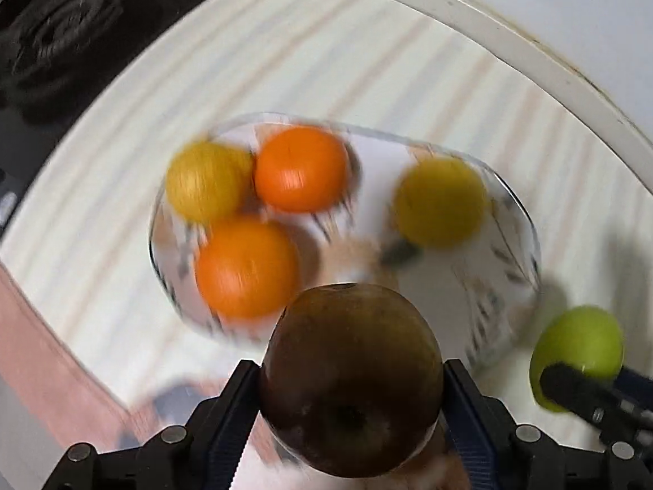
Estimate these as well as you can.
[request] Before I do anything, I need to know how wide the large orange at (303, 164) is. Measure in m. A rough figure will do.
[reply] 0.06 m.
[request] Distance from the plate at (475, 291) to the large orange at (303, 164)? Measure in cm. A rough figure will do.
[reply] 15 cm.
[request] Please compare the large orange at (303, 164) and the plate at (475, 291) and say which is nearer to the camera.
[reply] The large orange.
